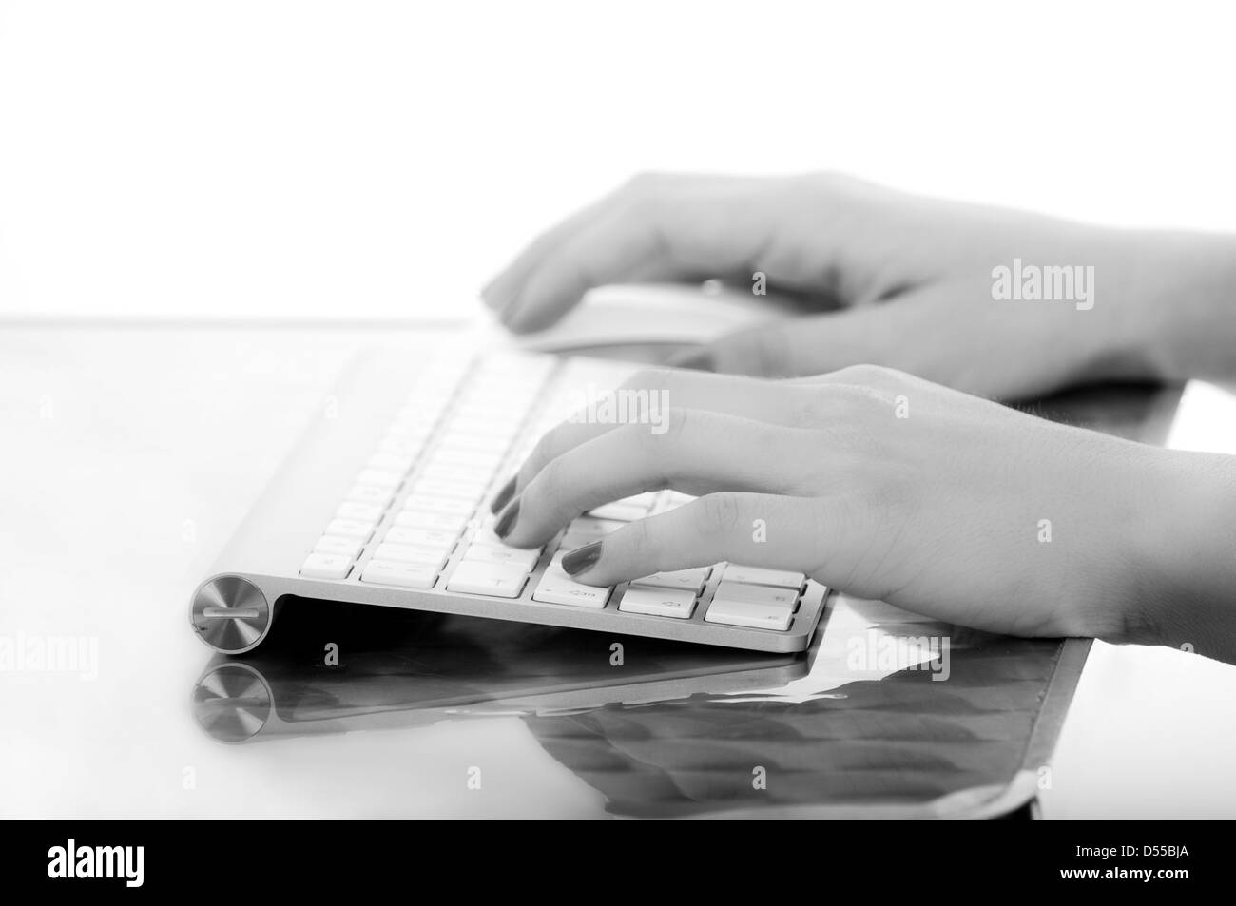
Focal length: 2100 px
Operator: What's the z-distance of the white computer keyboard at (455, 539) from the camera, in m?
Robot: Roughly 0.467 metres from the viewpoint.
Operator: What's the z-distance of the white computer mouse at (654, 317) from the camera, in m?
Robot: Roughly 0.591 metres from the viewpoint.
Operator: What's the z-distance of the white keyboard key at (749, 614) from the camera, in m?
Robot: Roughly 0.445 metres from the viewpoint.
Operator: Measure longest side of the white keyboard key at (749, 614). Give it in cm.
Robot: I'd say 1.8 centimetres.
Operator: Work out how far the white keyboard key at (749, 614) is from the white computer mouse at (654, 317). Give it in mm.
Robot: It comes to 163 millimetres.
